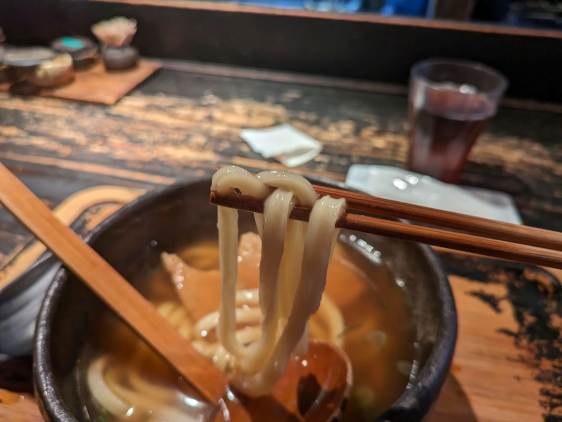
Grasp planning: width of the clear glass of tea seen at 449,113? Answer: About 7.2 cm, judging by the image.
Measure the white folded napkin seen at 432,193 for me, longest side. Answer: Somewhere around 14.4 cm.
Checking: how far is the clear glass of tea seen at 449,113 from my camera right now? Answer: Roughly 43.5 cm from the viewpoint.
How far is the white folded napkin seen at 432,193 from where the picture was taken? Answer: 41.0 cm from the camera.
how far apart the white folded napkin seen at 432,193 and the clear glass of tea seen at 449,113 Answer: Best guess: 7.7 cm.
